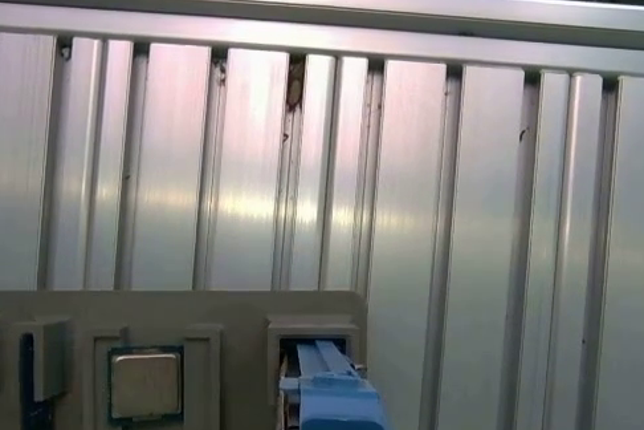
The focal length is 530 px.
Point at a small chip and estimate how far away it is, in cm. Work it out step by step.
Pixel: (146, 376)
Opposite edges: (110, 384), (180, 384)
Span in the image = 180 - 110 = 70 px
Actual span: about 3.3 cm
Depth = focal length * actual span / span in the image = 530 * 3.3 / 70 = 25.0 cm
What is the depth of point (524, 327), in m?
0.267
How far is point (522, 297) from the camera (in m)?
0.268
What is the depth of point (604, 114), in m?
0.269
